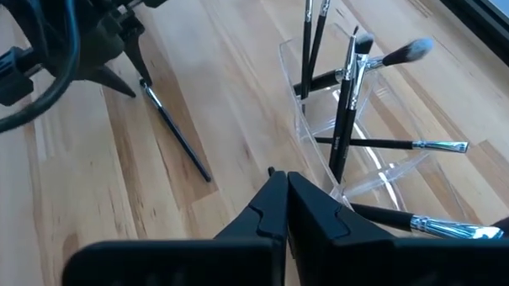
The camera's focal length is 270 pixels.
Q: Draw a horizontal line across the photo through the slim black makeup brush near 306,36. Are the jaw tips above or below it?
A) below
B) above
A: A
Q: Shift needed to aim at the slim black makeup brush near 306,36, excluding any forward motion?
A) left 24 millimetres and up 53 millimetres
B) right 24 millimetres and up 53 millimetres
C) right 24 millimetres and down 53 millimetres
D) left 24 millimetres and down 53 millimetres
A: B
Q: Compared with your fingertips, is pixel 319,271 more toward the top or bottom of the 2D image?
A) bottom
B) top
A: A
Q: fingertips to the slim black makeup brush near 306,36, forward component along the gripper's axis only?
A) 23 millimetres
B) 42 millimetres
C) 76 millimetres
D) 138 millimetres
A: D
